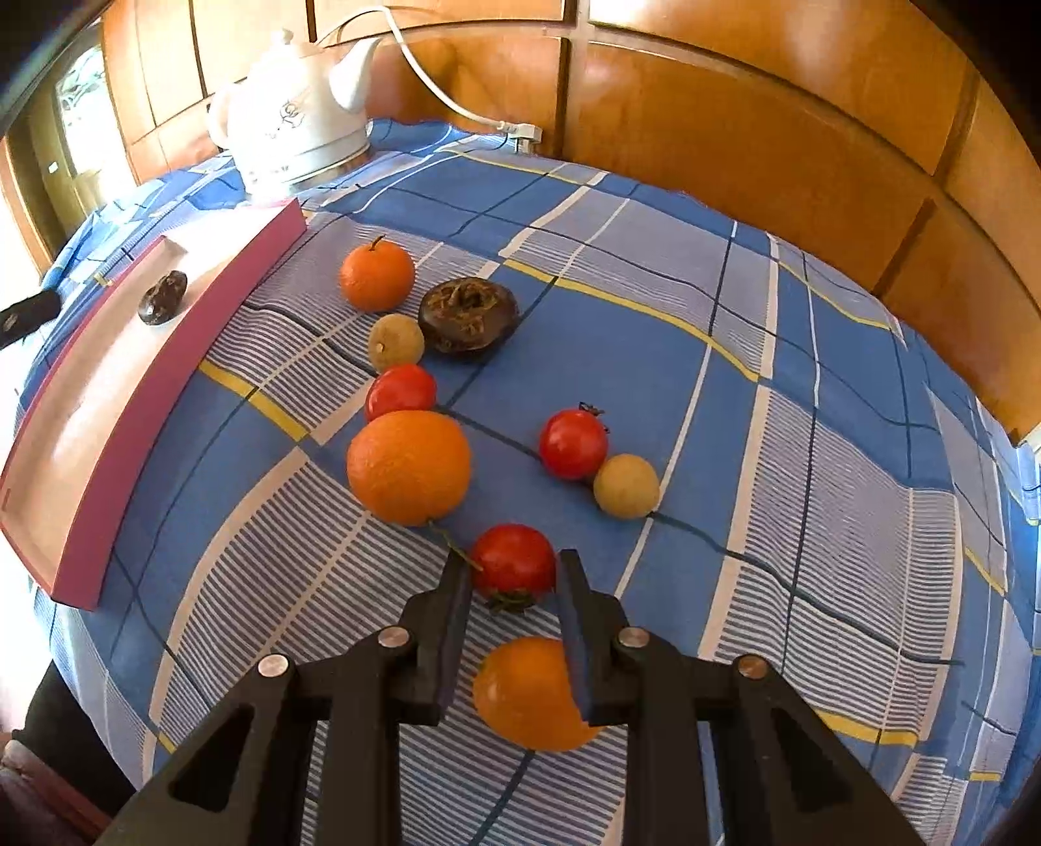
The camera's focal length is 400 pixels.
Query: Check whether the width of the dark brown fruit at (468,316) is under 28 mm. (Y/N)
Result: N
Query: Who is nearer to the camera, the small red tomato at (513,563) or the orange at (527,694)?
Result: The orange
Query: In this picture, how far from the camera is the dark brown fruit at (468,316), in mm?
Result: Around 169 mm
